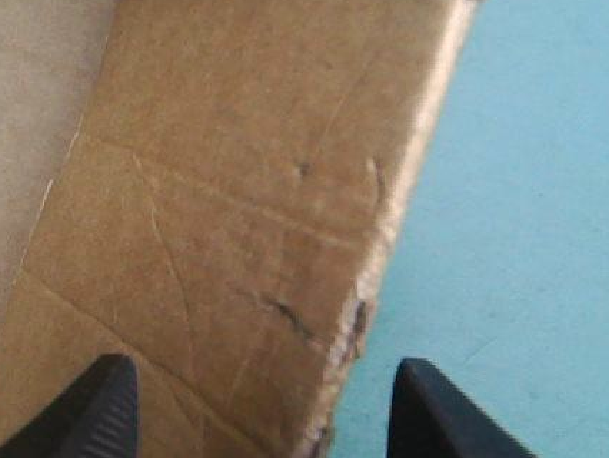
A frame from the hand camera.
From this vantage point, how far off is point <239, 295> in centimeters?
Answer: 12.8
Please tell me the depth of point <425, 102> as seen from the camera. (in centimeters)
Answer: 11.3
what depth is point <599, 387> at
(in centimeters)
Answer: 22.9
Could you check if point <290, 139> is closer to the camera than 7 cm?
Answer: no
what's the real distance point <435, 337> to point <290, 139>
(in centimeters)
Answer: 11.6
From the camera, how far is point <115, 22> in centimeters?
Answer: 19.8
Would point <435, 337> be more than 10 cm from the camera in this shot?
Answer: yes
